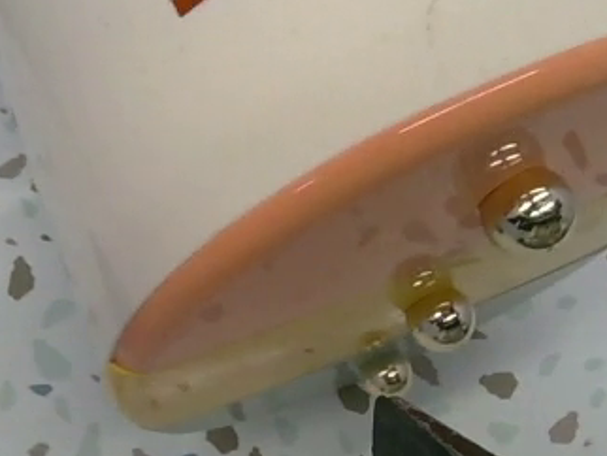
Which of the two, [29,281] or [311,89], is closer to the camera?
[311,89]

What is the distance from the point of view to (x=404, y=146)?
161 mm

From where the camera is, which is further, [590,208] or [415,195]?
[590,208]

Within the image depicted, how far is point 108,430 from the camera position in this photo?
0.356 meters

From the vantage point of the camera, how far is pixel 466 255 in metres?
0.233

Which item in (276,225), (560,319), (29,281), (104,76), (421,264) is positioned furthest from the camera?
(560,319)

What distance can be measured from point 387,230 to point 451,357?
0.747 ft

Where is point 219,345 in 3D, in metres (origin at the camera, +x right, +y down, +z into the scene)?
(-0.024, 0.034, 0.207)

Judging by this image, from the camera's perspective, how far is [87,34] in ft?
0.640

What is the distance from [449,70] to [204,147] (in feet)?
0.184

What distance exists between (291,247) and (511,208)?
0.189 feet

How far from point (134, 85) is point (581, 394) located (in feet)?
1.018

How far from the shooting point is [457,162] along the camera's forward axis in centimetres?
17.2

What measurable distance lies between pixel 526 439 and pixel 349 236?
0.826ft

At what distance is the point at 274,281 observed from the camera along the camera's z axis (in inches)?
7.29

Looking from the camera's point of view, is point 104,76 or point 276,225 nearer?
point 276,225

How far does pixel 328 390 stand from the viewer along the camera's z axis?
38.0 cm

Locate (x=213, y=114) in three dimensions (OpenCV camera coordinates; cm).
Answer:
(-2.1, -2.6, 17.3)

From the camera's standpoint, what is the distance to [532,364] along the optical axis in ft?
1.321

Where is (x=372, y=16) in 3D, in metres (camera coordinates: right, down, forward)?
(0.015, -0.047, 0.173)

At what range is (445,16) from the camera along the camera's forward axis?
0.561ft

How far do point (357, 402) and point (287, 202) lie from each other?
0.239 m

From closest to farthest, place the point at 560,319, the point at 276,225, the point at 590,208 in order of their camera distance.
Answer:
the point at 276,225, the point at 590,208, the point at 560,319
